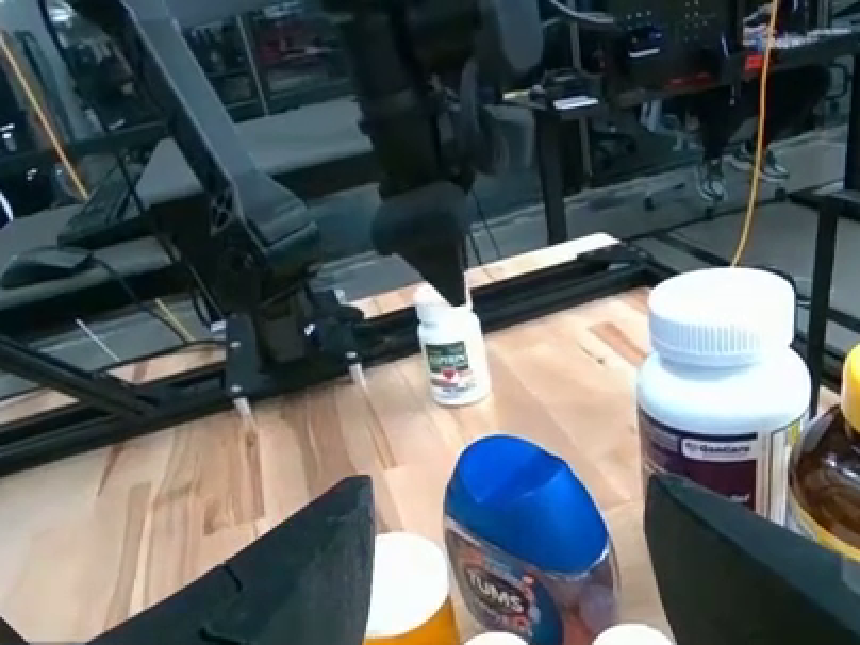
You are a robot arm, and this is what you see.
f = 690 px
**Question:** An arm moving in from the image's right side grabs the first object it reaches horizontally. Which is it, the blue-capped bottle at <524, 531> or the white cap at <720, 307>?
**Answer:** The white cap

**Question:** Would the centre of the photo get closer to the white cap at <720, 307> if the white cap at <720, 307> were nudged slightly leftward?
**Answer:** Yes

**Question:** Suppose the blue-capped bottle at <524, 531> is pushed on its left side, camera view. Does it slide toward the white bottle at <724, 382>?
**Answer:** Yes

